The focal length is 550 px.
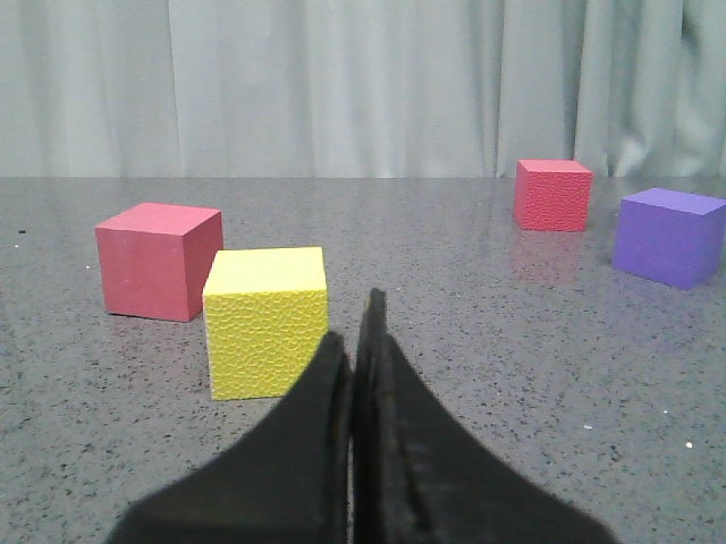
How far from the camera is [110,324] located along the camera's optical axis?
1.193ft

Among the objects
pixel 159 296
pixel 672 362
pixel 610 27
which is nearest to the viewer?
pixel 672 362

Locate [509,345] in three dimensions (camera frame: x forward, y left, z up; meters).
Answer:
(0.341, -0.089, -0.060)

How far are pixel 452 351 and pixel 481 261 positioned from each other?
16.0cm

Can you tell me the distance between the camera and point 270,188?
73.0 centimetres

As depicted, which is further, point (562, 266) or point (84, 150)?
point (84, 150)

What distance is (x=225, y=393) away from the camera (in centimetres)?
28.4

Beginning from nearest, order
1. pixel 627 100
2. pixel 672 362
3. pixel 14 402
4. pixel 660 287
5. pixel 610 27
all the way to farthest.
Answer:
pixel 14 402, pixel 672 362, pixel 660 287, pixel 610 27, pixel 627 100

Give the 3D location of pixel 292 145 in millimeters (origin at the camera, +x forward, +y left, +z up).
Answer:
(778, 100, 142)

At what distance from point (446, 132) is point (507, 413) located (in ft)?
1.815

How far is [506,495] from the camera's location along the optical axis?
6.1cm

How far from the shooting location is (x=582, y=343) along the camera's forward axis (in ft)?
1.125

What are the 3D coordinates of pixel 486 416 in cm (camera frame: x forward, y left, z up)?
(27.5, -6.0, -8.4)

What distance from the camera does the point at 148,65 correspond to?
736mm

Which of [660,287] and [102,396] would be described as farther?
[660,287]

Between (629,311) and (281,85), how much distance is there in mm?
534

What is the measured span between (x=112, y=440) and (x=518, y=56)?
66.3 cm

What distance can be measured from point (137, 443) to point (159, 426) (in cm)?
1.3

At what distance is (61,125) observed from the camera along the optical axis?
2.497 feet

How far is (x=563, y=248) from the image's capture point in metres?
0.510

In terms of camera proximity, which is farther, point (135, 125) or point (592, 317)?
point (135, 125)

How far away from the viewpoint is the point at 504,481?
0.065 metres

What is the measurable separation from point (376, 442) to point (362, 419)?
17 millimetres
